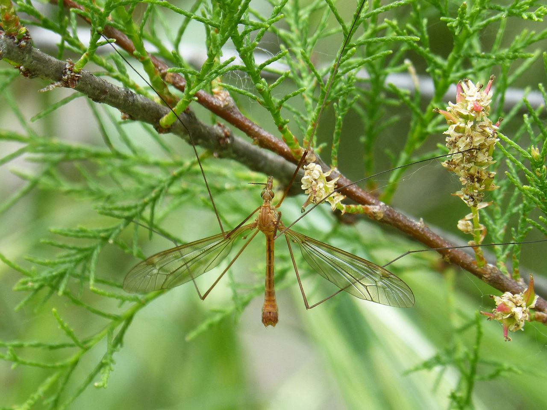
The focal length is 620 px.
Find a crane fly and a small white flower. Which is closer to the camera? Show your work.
Crane fly: pixel (269, 224), depth ≈ 10.3 cm
Small white flower: pixel (320, 187), depth ≈ 7.6 cm
Compare the depths: 7.6 < 10.3
Closer: small white flower
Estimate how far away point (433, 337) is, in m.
0.14
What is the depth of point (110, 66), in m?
0.08
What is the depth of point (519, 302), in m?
0.07
